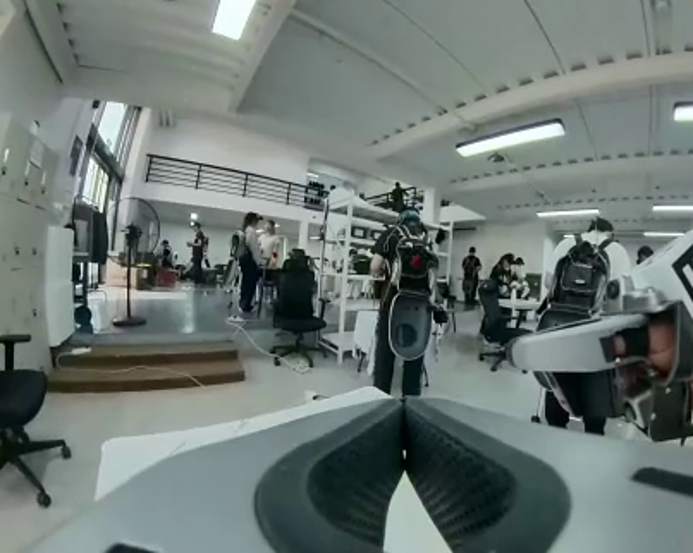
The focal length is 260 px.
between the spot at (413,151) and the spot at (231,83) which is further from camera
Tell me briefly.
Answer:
The farther one is the spot at (413,151).
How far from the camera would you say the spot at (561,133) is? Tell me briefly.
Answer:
I'd say 1.68 m.
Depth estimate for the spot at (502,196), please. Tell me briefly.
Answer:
Its depth is about 4.35 m.
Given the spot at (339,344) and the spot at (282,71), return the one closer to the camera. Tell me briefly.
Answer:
The spot at (282,71) is nearer.
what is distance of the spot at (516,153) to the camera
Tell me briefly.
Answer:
Its depth is about 2.99 m.
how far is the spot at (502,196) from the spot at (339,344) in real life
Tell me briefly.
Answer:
The distance is about 4.16 m.
